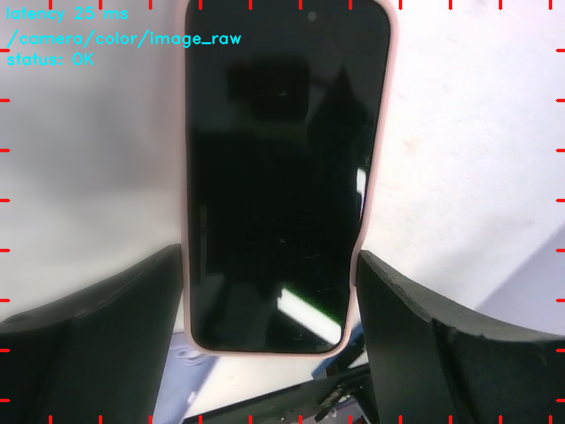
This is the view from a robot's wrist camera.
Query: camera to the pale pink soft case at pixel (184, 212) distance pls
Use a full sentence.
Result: Relative to the camera, the pale pink soft case at pixel (184, 212) sits at a depth of 13.6 centimeters.
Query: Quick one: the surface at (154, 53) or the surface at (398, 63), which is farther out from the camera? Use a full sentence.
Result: Between the surface at (398, 63) and the surface at (154, 53), the one lying at greater depth is the surface at (398, 63).
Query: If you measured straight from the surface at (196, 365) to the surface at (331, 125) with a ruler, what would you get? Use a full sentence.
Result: The distance separating the surface at (196, 365) and the surface at (331, 125) is roughly 25.1 centimeters.
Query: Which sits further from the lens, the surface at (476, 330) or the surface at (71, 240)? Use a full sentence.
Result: Between the surface at (71, 240) and the surface at (476, 330), the greater distance from the camera belongs to the surface at (71, 240).
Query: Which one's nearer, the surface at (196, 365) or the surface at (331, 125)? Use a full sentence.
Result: Of the surface at (196, 365) and the surface at (331, 125), nearest the camera position is the surface at (331, 125).
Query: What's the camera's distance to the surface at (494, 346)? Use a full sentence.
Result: Looking through the camera, the surface at (494, 346) is about 5.1 centimeters away.
